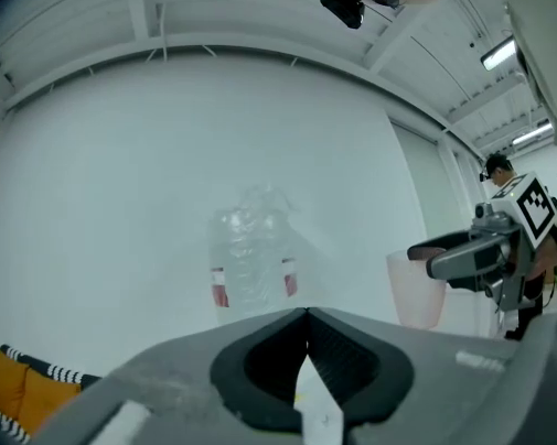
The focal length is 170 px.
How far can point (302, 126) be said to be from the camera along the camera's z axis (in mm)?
964

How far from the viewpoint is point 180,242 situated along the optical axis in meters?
0.704

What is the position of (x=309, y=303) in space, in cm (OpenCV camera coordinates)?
(14.6, 40.3, 75.8)

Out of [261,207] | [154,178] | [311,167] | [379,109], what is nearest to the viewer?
[261,207]

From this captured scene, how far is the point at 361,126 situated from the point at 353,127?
0.093m

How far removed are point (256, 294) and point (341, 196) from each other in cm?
75.3

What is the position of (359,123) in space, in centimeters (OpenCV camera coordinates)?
(61.4, -78.8, 109.2)

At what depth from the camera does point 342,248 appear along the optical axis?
85.1cm

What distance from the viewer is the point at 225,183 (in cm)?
79.7

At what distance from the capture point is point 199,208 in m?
0.750

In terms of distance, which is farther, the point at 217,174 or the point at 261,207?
the point at 217,174

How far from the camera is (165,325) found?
2.030ft

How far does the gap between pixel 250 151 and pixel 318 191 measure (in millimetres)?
429

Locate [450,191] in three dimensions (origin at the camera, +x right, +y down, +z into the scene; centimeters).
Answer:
(224.1, -43.1, 148.2)

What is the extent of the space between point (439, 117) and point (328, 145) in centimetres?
213.6

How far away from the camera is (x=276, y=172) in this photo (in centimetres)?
86.4

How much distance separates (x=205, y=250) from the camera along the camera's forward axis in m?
0.719

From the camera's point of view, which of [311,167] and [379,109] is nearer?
[311,167]

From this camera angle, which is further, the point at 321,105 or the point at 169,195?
the point at 321,105

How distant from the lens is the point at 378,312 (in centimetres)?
81.3

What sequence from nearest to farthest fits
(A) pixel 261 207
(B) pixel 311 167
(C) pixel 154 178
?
1. (A) pixel 261 207
2. (C) pixel 154 178
3. (B) pixel 311 167

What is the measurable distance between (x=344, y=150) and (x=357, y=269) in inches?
30.45

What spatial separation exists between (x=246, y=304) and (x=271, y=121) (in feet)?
3.208
